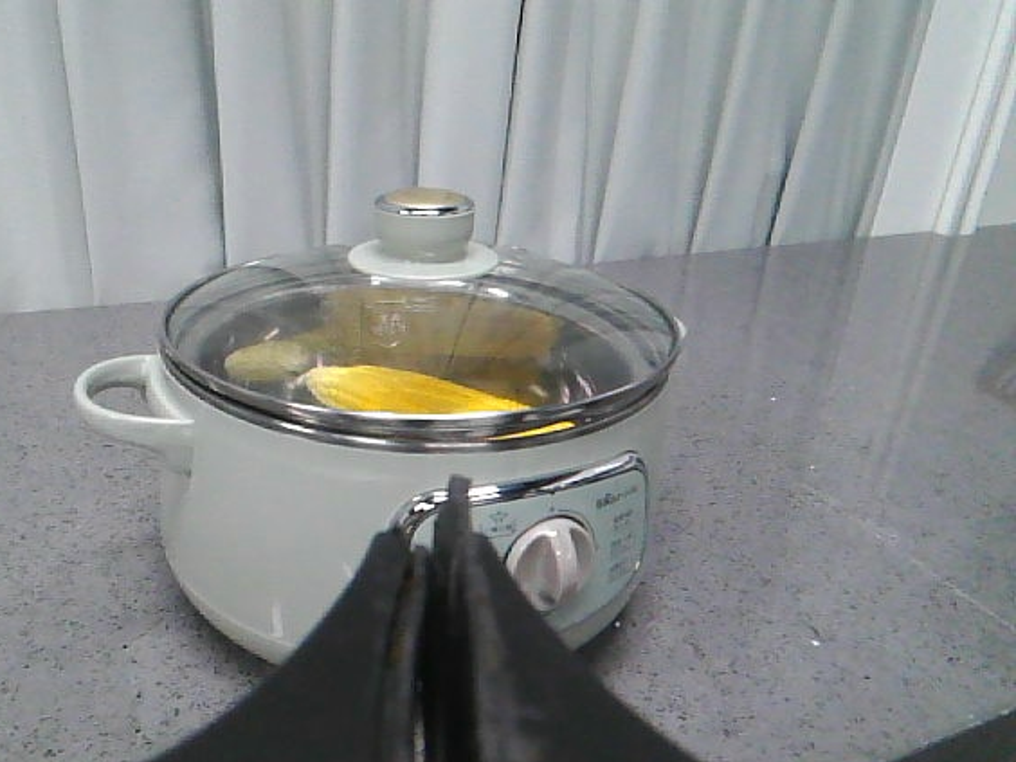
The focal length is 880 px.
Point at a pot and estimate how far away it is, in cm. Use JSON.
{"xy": [256, 391], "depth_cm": 33.2}
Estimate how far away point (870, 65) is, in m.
1.064
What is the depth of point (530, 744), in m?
0.067
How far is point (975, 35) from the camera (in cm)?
108.6
